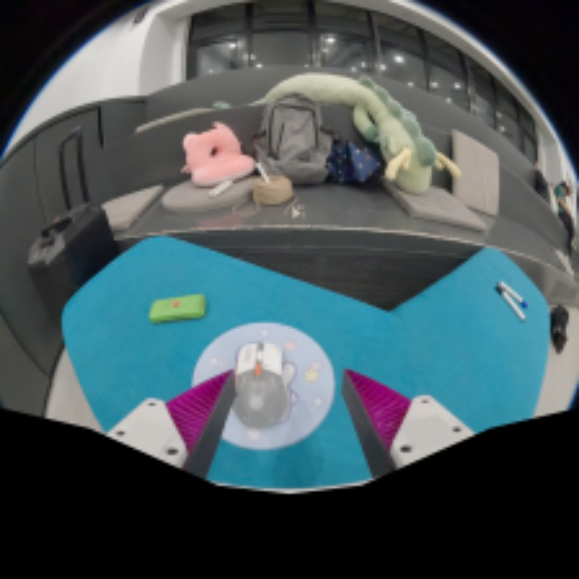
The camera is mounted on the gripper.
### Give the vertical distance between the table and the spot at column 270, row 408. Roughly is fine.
0.04 metres

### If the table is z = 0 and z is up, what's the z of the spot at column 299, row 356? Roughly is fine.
0.00 metres

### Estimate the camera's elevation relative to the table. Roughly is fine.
0.29 metres

